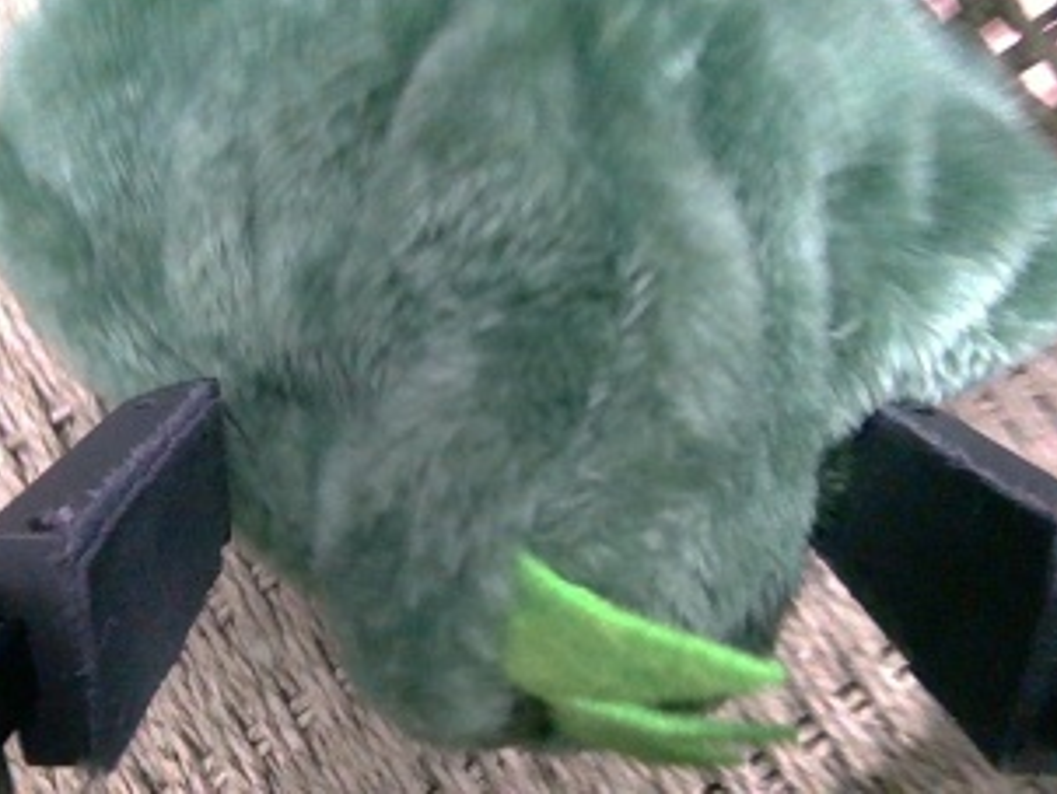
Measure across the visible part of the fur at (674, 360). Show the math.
Actual span: about 13.3 cm
Endpoints: (71, 360), (1016, 360)
Apparent span = 1016 - 71 = 945 px
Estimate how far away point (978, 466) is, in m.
0.073
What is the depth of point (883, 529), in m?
0.085
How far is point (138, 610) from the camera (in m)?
0.075
